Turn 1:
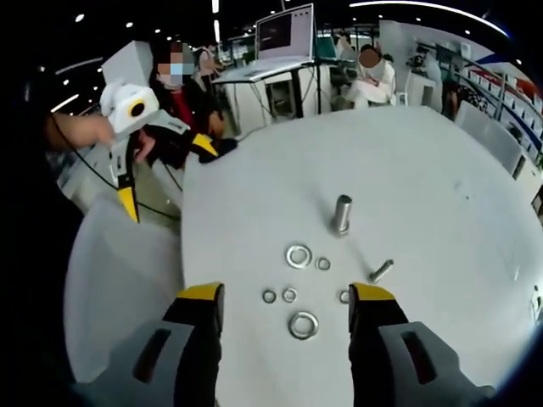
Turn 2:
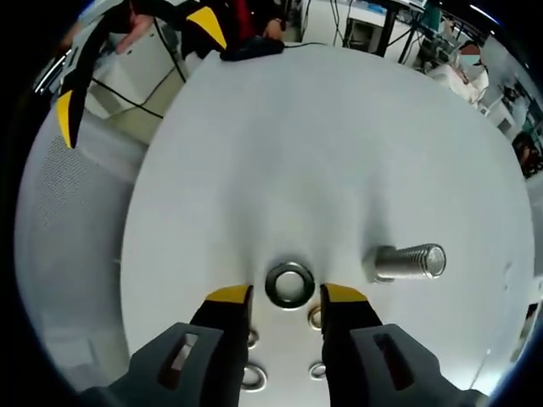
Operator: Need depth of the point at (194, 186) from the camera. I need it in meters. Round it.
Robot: 0.15 m.
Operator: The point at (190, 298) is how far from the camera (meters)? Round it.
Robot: 0.12 m.
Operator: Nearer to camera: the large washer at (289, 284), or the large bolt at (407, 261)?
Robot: The large bolt.
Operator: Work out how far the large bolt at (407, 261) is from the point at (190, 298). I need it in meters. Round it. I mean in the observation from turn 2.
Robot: 0.16 m.
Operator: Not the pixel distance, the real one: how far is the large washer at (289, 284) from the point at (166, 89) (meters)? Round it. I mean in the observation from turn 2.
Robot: 2.21 m.
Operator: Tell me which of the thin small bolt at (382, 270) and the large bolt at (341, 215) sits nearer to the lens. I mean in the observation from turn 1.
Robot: The thin small bolt.
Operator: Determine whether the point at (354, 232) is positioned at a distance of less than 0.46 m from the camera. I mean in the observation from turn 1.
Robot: Yep.
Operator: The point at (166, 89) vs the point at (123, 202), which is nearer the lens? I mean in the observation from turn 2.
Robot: The point at (123, 202).
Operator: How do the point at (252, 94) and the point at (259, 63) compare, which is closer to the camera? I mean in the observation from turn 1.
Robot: The point at (259, 63).
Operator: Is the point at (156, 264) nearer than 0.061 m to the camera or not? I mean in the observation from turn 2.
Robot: Nope.
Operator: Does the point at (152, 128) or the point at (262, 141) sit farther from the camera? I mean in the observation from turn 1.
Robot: The point at (262, 141).
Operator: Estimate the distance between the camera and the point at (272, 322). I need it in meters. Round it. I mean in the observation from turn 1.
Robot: 0.19 m.
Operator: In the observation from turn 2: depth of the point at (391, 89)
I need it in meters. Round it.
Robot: 0.19 m.
